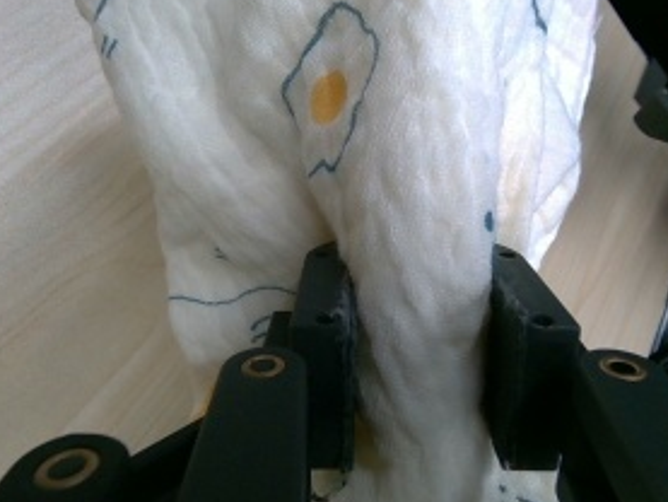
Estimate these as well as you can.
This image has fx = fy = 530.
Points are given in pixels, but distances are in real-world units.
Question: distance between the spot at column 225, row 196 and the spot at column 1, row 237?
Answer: 9 cm.

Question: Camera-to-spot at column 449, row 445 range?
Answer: 9 cm.

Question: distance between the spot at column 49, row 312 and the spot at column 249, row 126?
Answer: 10 cm.

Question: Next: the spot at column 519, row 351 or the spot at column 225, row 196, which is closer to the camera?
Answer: The spot at column 519, row 351.

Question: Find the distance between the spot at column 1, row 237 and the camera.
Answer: 16 cm.

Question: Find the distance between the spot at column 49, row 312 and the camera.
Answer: 16 cm.

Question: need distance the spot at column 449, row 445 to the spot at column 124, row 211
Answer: 13 cm.

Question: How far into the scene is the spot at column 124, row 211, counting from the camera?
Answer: 17 cm.

